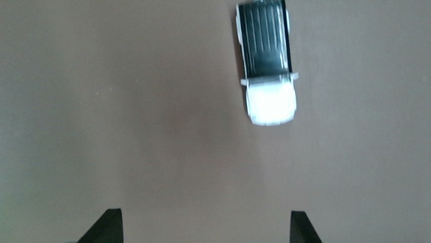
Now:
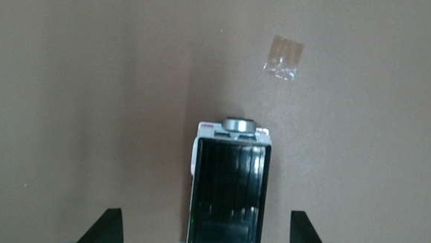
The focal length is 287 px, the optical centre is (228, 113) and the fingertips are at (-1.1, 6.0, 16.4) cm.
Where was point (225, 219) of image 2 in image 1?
[267, 53]
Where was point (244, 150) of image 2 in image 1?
[268, 6]
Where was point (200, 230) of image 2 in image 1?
[252, 61]
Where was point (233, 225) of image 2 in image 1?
[271, 53]
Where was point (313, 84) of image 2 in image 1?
out of view
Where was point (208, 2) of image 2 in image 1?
out of view
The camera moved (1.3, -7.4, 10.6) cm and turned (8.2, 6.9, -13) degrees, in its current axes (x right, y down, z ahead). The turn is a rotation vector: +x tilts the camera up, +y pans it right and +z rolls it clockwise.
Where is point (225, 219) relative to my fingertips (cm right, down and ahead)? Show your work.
Same point in image 1: (267, 53)
Lens distortion: small
With the camera's turn undone = (267, 53) rotated by (-8.2, -6.9, 13) degrees = (240, 101)
Shift in y = 101 - 219 = -118 px
Pixels from centre = 101 - 113 = -12 px
Depth = (focal length * move down - pixels from centre * move ahead) / shift = (287 * (-7.4) - (-12) * 10.6) / (-118) = (-2123.8 - (-127.2)) / (-118) = -1996.6 / (-118) = 16.9 cm
Right of the camera = (x - centre x) * depth / focal length = (225 - 228) * 16.9 / 287 = -0.2 cm
Down from the camera = (y - centre y) * depth / focal length = (219 - 113) * 16.9 / 287 = 6.2 cm
Offset = (right, down, depth) - fingertips = (-0.2, 6.2, 16.9) - (-1.1, 6.0, 16.4) = (0.9, 0.2, 0.5) cm
Is that point where the fingertips would close? yes
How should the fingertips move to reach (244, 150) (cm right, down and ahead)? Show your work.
Same point in image 1: (268, 6)
Lens distortion: small
With the camera's turn undone = (268, 6) rotated by (-8.2, -6.9, 13) degrees = (250, 59)
Shift in y = 59 - 150 = -91 px
Pixels from centre = 59 - 113 = -54 px
Depth = (focal length * move down - pixels from centre * move ahead) / shift = (287 * (-7.4) - (-54) * 10.6) / (-91) = (-2123.8 - (-572.4)) / (-91) = -1551.4 / (-91) = 17.0 cm
Right of the camera = (x - centre x) * depth / focal length = (244 - 228) * 17.0 / 287 = 0.9 cm
Down from the camera = (y - centre y) * depth / focal length = (150 - 113) * 17.0 / 287 = 2.2 cm
Offset = (right, down, depth) - fingertips = (0.9, 2.2, 17.0) - (-1.1, 6.0, 16.4) = (2.0, -3.8, 0.6) cm
Is that point where the fingertips would close? no
